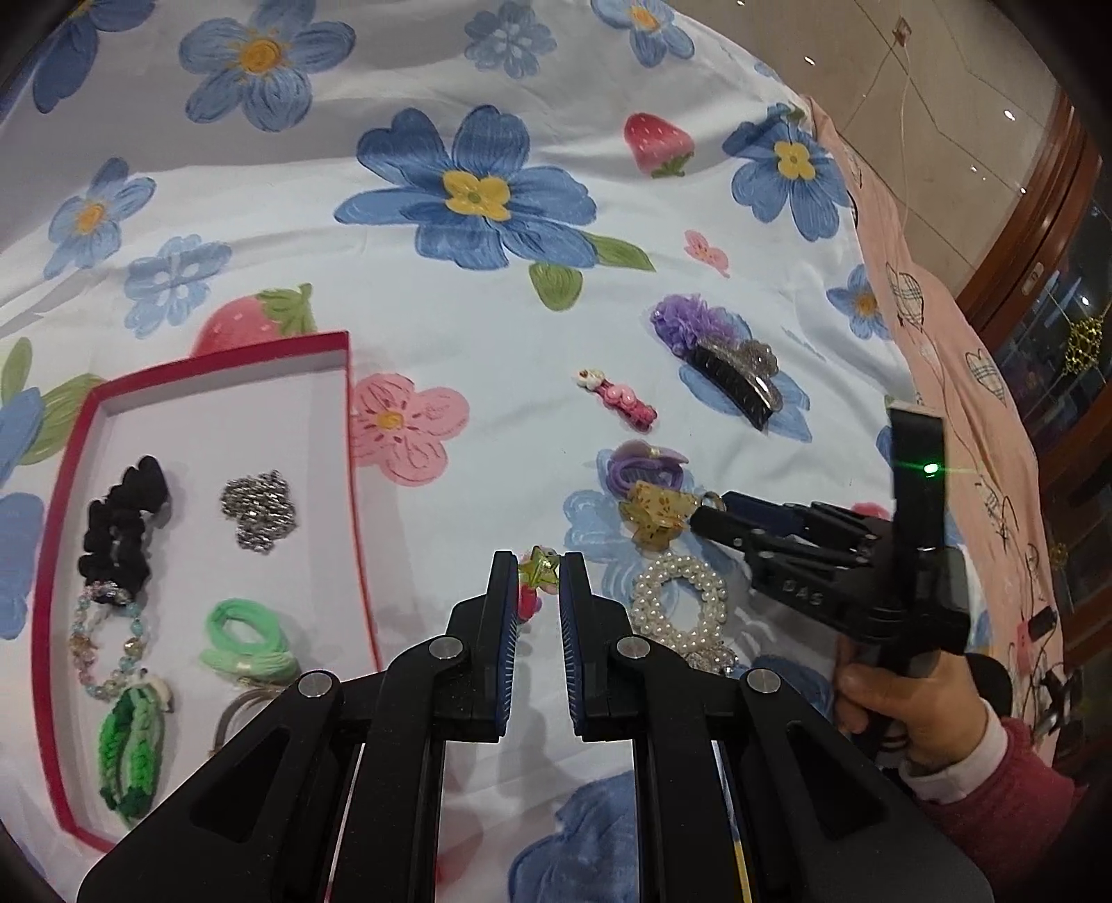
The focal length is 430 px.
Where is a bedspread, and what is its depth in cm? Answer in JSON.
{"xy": [484, 189], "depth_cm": 39.5}
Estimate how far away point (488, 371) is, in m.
0.276
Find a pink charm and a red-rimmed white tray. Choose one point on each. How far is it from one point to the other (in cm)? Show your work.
Pink charm: at (616, 396), depth ≈ 28.3 cm
Red-rimmed white tray: at (217, 418), depth ≈ 21.3 cm
Gap in the image plane ≈ 25.2 cm
Depth gap = 28.3 - 21.3 = 7.0 cm
Total distance = √(gap in the image plane² + depth gap²) = √(25.2² + 7.0²) = 26.2 cm
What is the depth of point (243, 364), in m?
0.223
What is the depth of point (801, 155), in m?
0.469
